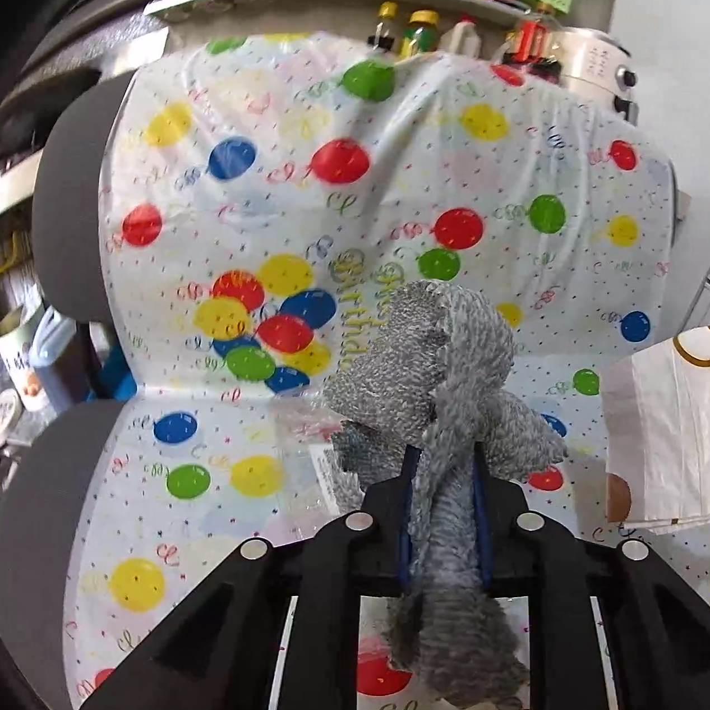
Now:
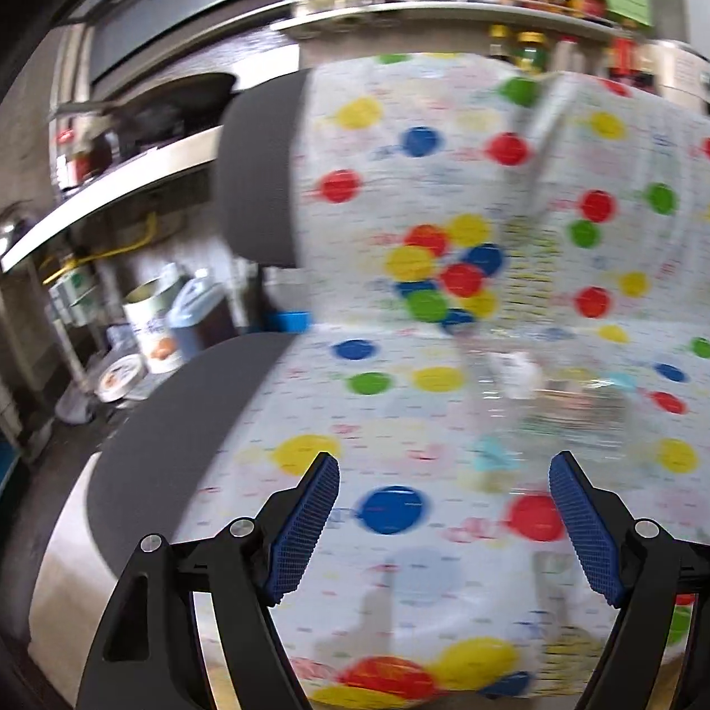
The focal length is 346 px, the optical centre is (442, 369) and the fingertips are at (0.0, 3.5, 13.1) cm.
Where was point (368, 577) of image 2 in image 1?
out of view
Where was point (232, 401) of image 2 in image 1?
[69, 506]
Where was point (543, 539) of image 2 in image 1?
[384, 693]
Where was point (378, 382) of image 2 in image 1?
[196, 481]
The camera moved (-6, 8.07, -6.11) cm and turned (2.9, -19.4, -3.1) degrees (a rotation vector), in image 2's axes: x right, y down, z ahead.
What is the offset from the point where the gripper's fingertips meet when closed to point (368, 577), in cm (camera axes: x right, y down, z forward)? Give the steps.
In image 1: out of view, so can't triangulate
Depth ≈ 16.9 cm
Right of the camera ≈ -4.2 cm
Down from the camera ≈ 12.0 cm
From the fingertips = (right, down, depth) - fingertips = (-4.2, 12.0, 16.9) - (0.0, 3.5, 13.1) = (-4.2, 8.5, 3.8) cm
Between the fingers? no
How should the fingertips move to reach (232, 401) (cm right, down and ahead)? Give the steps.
In image 1: (69, 506)
Lens distortion: too large to triangulate
Depth ≈ 29.2 cm
Right of the camera ≈ -20.5 cm
Down from the camera ≈ 3.1 cm
From the fingertips = (right, down, depth) - fingertips = (-20.5, 3.1, 29.2) - (0.0, 3.5, 13.1) = (-20.5, -0.4, 16.1) cm
Between the fingers? no
